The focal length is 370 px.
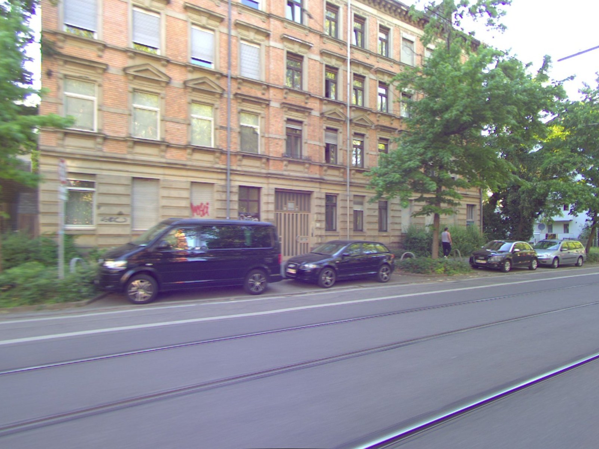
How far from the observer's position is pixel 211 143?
16.7 meters

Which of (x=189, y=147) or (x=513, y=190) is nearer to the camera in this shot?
(x=189, y=147)

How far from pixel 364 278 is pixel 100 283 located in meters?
8.18

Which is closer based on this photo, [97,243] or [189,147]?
[97,243]

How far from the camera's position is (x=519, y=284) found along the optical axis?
10.9m

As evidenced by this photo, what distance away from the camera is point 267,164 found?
18063 mm

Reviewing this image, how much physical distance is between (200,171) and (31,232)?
6.67 m

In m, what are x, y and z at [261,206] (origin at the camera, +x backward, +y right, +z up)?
(-17.97, -1.89, 0.86)

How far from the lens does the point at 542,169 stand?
26237mm

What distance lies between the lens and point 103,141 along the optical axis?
14.1 meters

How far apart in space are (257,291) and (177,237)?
2814 millimetres

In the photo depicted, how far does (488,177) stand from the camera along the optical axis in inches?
611

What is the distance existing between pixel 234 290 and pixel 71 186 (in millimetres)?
8422

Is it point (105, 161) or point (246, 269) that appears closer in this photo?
point (246, 269)

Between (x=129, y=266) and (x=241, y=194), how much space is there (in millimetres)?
11838

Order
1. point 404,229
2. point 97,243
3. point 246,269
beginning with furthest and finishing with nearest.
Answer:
point 404,229 → point 97,243 → point 246,269

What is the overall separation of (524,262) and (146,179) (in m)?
18.4

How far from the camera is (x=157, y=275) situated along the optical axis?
29.1 feet

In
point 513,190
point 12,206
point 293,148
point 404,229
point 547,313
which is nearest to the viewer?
point 547,313

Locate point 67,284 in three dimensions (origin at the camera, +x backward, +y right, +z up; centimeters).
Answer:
(-811, -521, -130)

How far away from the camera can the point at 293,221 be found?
19316mm

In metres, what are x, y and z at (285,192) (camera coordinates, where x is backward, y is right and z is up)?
(-18.89, -0.75, 1.60)

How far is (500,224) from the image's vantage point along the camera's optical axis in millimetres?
31053
